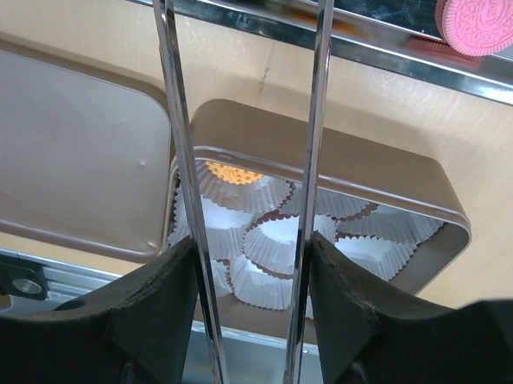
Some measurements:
what's the side-to-side gap from the fingers to the pink cookie at pixel (484, 18)
(in centimeters) Use a full sentence.
To line the gripper up with the pink cookie at pixel (484, 18), it needs to move 11.3 cm to the right.
How far should the end effector advance along its axis to be level with the pink cookie at pixel (484, 18) (centimeters)? Use a full sentence.
Along where the gripper points, the separation between its tips and the pink cookie at pixel (484, 18) is 9.2 cm.
